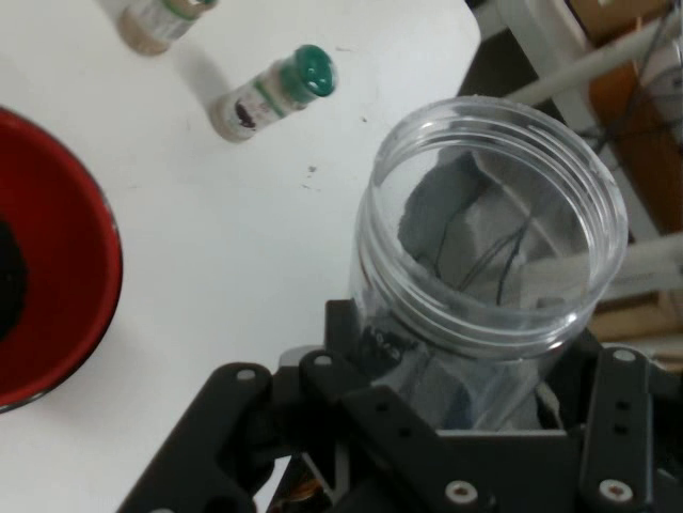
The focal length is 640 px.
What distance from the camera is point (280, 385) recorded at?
0.480 ft

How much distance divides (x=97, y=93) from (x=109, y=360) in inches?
6.97

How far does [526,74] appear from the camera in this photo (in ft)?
4.491

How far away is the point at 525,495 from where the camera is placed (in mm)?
103

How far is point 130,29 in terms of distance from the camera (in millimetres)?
448

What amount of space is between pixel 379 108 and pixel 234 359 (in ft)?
1.011

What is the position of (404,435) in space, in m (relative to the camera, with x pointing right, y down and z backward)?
(0.011, 0.030, -0.109)

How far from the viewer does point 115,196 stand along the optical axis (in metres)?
0.425

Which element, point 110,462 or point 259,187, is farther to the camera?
point 259,187

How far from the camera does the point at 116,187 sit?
427 millimetres

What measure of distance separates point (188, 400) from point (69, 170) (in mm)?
169

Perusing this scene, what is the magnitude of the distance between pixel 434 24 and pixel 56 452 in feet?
1.978

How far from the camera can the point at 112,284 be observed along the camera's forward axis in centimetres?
34.5

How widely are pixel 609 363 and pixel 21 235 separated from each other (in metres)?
0.329

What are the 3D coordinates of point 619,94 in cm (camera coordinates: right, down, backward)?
(50.6, -29.5, -119.0)

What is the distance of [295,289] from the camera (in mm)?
512

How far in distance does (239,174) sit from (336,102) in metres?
0.148

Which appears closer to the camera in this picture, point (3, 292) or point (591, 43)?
point (3, 292)

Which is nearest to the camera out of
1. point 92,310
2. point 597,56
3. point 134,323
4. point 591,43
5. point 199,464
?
point 199,464

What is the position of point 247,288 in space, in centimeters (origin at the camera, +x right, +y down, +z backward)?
(-7.1, 2.4, -48.1)

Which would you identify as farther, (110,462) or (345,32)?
(345,32)

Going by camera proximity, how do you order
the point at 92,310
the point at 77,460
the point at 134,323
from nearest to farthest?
the point at 92,310 < the point at 77,460 < the point at 134,323

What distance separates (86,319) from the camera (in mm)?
338
